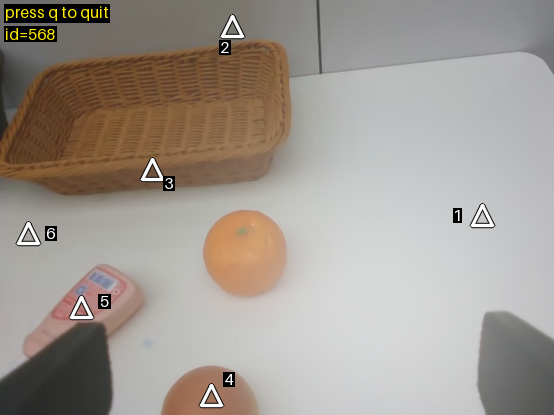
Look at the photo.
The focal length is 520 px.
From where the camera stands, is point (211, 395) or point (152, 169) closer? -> point (211, 395)
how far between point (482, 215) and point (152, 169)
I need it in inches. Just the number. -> 12.4
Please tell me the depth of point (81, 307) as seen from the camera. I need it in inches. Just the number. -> 16.6
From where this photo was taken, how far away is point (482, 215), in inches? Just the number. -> 19.1
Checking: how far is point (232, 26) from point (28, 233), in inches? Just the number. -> 12.8
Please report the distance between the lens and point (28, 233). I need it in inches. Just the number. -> 21.1
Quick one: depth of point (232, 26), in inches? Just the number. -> 24.6
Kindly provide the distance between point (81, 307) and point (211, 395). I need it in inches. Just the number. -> 6.1
